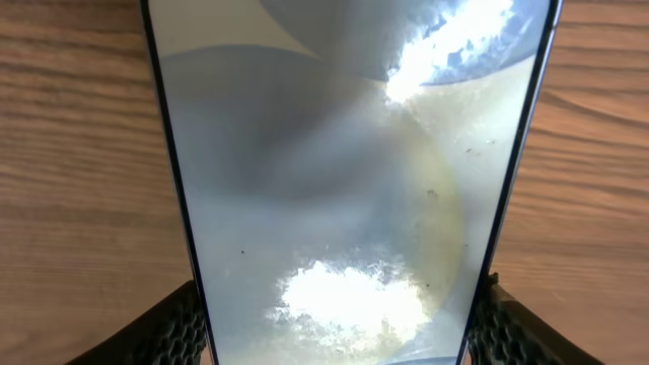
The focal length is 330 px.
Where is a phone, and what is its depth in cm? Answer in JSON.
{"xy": [348, 104], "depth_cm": 7.2}
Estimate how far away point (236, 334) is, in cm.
9.5
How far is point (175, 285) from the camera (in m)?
0.173
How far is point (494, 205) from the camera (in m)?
0.081
